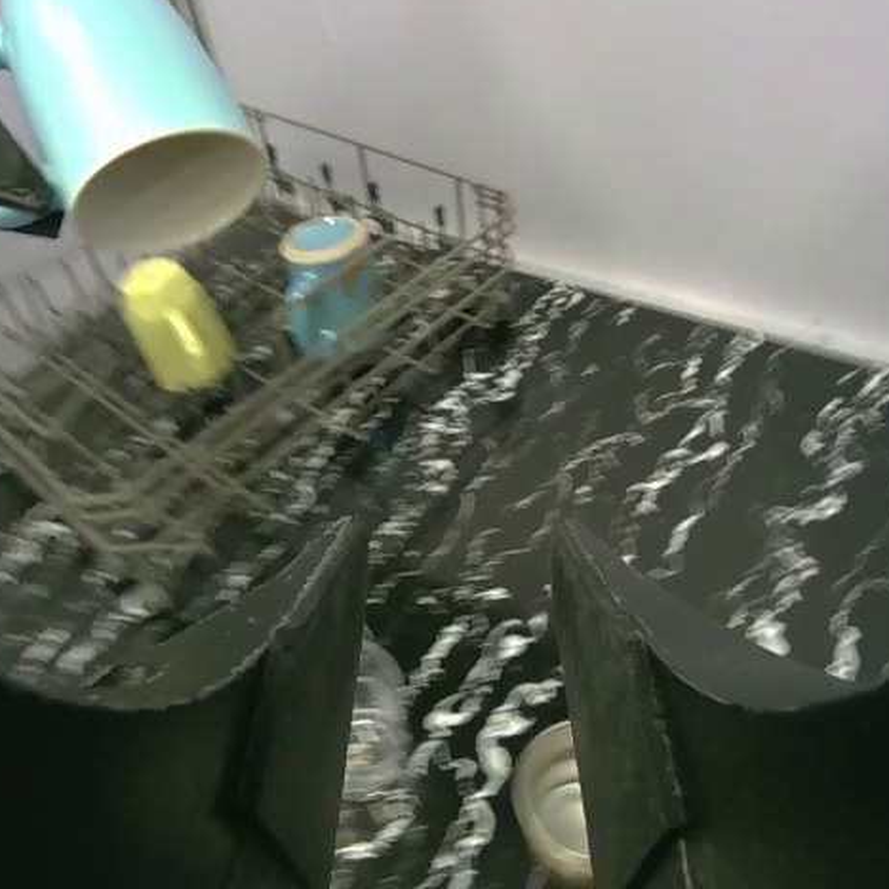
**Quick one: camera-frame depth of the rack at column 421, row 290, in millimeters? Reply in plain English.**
The distance from the camera to the rack at column 421, row 290 is 870 mm.

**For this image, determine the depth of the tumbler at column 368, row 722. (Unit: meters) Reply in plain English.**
The camera is separated from the tumbler at column 368, row 722 by 0.536 m.

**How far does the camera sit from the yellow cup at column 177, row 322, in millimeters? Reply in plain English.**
The yellow cup at column 177, row 322 sits 693 mm from the camera.

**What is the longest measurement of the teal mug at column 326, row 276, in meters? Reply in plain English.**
The span of the teal mug at column 326, row 276 along its longest direction is 0.135 m.

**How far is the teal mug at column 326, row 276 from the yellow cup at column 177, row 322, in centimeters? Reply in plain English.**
The teal mug at column 326, row 276 and the yellow cup at column 177, row 322 sit about 14.5 cm from each other.

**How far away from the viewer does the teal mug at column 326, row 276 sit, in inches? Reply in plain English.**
Seen from the camera, the teal mug at column 326, row 276 lies at a depth of 27.5 in.

